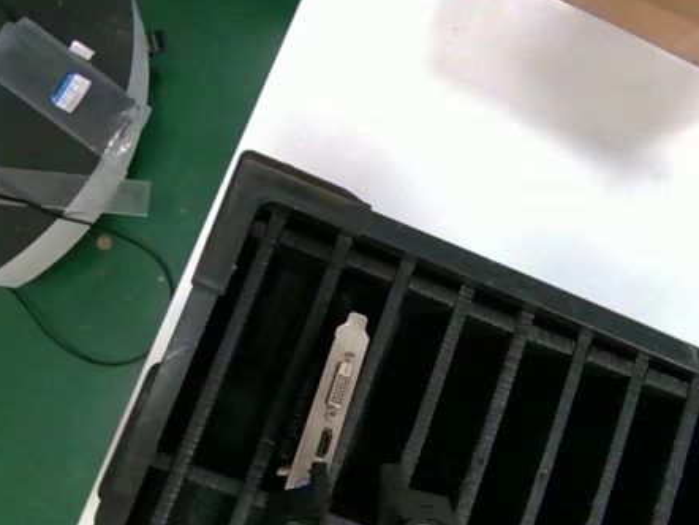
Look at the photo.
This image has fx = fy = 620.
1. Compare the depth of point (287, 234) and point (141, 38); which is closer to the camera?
Looking at point (287, 234) and point (141, 38), the camera sits closer to point (287, 234).
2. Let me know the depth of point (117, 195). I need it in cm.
The camera is separated from point (117, 195) by 89.4 cm.
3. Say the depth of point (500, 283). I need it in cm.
In this image, the depth of point (500, 283) is roughly 34.4 cm.
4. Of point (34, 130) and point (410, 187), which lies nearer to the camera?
Measured from the camera, the closer of point (34, 130) and point (410, 187) is point (410, 187).
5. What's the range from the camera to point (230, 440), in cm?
Relative to the camera, point (230, 440) sits at a depth of 42.2 cm.
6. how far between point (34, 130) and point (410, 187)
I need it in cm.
Point (410, 187) lies at a distance from point (34, 130) of about 65.3 cm.
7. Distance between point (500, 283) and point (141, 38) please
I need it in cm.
In the real scene, point (500, 283) and point (141, 38) are separated by 86.0 cm, point to point.
